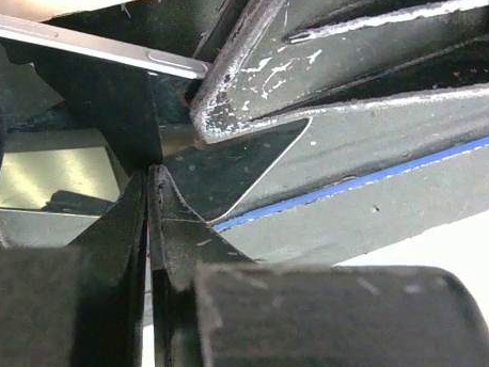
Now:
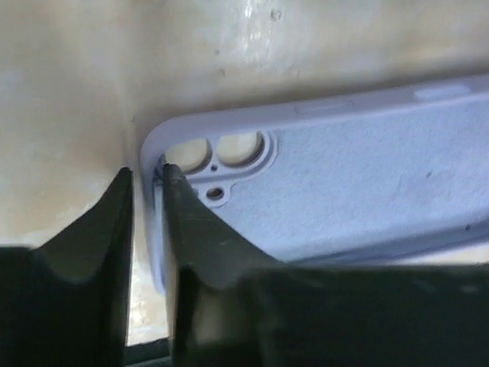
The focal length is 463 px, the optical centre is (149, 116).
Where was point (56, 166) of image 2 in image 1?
out of view
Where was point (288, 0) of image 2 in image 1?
out of view
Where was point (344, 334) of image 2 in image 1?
on the gripper
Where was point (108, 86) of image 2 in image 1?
out of view
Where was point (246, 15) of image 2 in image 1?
out of view
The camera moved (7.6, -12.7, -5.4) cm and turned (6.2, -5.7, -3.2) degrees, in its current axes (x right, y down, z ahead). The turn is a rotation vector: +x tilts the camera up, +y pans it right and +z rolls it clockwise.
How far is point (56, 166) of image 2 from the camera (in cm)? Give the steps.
In image 1: out of view, so can't triangulate
Depth by eye ≈ 14.7 cm
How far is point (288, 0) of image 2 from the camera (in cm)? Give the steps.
In image 1: out of view, so can't triangulate
Depth by eye ≈ 13.4 cm
